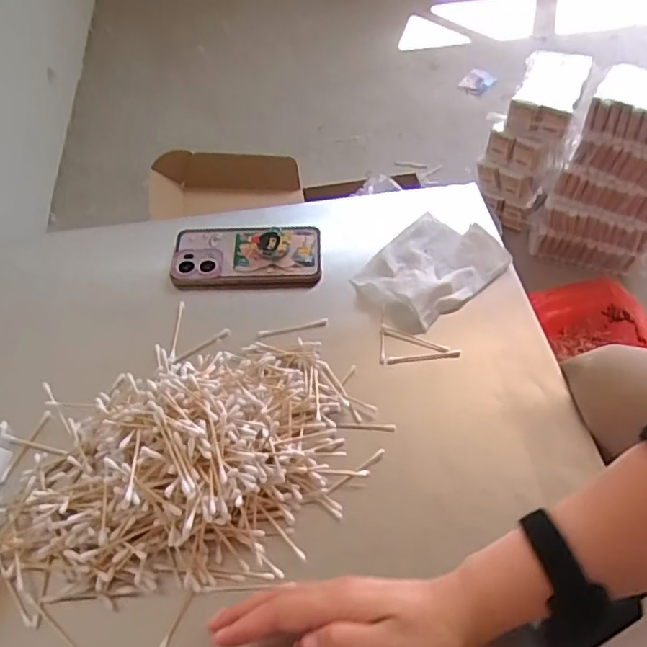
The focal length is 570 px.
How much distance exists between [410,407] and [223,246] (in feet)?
0.899

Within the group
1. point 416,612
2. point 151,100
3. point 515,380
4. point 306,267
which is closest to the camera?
point 416,612

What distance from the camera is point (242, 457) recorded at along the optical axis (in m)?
0.428

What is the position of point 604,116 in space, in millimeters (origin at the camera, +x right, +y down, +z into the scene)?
(449, -330, 902)

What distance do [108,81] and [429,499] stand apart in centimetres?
159.7

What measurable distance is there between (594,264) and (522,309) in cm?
67.2

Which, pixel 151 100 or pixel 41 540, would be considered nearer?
pixel 41 540

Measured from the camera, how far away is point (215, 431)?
0.437 m

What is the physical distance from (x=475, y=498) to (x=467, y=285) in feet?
0.732

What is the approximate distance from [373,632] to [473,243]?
402 mm

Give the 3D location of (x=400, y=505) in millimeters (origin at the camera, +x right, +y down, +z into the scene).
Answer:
(64, 150, 471)

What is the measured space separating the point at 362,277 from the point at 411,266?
0.054 m

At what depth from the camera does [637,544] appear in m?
0.332

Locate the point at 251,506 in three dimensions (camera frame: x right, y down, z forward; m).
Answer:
(-0.059, 0.148, 0.462)

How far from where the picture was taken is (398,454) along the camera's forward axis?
49.2cm

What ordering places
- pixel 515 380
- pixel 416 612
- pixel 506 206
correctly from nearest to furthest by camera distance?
pixel 416 612 → pixel 515 380 → pixel 506 206

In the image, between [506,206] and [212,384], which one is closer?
[212,384]

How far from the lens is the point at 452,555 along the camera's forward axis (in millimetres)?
454

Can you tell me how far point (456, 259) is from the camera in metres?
0.606

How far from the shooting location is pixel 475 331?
22.29 inches

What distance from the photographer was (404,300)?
56.5 centimetres

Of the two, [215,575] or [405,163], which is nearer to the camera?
[215,575]

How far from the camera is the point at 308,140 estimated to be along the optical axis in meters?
1.411
